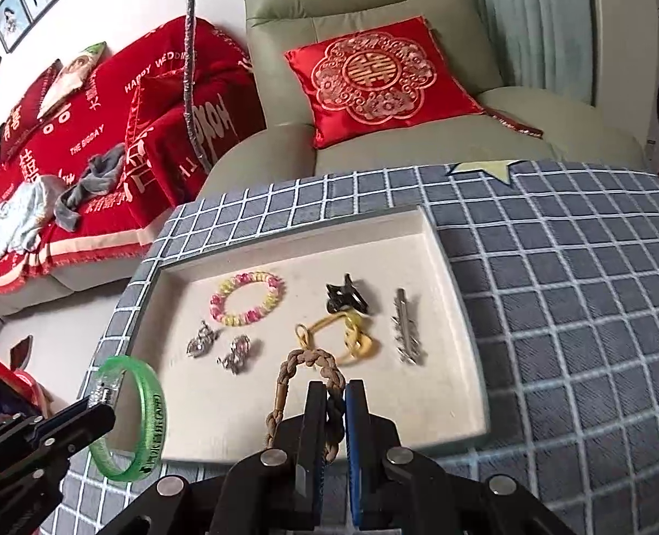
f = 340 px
Operator: Say which is nearer to the lens: the silver hair clip near (405, 332) or the spot at (121, 61).
Robot: The silver hair clip near (405, 332).
Operator: What is the distance between the red cushion near (380, 78) and the red blanket near (84, 153), measured point to point?
Robot: About 153.2 cm, straight-line.
Operator: The red cushion near (380, 78) is less than 180 cm from camera, true? Answer yes or no.
Robot: Yes.
Operator: What's the 3D distance the spot at (529, 210) to the silver hair clip near (405, 332)?
Robot: That's roughly 20.4 cm.
Operator: Check whether the grey checked cloth near (586, 318) lies at a greater depth than the red blanket near (84, 153). Answer yes or no.
Robot: No.
Operator: Please determine how far apart the grey checked cloth near (586, 318) and the spot at (121, 61) are.
Robot: Best guess: 179.5 cm.
Operator: distance from camera to the spot at (454, 428)?
Robot: 18.7 cm or so.
